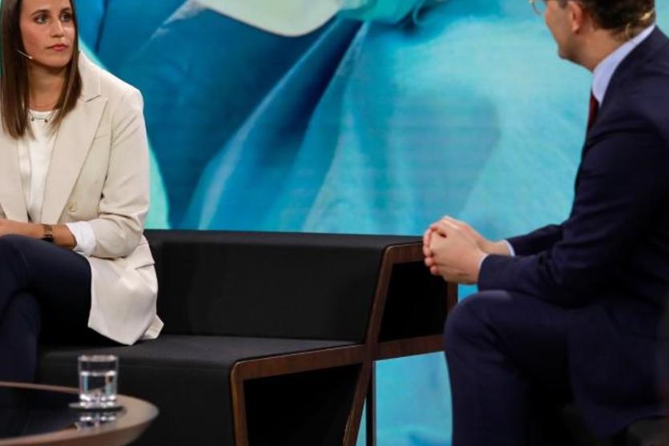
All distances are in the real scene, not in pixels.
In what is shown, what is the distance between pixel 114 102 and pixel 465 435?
2.50 m

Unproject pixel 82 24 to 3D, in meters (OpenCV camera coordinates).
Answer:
(-0.80, -0.63, 9.60)

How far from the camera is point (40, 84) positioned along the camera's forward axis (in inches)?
329

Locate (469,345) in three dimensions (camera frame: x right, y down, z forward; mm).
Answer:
(270, 246, 6053)

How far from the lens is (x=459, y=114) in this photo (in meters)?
8.97

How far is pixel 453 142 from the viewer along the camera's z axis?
8.98 meters

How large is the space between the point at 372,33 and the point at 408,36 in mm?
143

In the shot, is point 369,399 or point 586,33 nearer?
point 586,33

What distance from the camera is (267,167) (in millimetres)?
9358

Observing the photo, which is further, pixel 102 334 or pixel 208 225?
pixel 208 225

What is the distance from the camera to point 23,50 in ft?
27.2

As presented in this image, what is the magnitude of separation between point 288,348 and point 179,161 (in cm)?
204

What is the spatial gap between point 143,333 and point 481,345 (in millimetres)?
2182

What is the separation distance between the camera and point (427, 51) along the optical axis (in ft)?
29.5

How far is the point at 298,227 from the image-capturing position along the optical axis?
9.30 meters

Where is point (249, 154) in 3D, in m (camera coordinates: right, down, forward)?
(-0.27, -0.21, 9.40)

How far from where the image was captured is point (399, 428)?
9.14m

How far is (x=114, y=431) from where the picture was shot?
16.4ft

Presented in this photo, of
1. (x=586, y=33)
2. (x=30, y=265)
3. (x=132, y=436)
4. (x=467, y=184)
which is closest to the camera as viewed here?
(x=132, y=436)

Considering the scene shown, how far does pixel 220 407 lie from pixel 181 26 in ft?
8.38

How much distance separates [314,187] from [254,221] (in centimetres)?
26

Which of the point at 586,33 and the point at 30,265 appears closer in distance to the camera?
the point at 586,33

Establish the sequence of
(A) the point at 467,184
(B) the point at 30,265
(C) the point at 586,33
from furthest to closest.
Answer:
(A) the point at 467,184 > (B) the point at 30,265 > (C) the point at 586,33
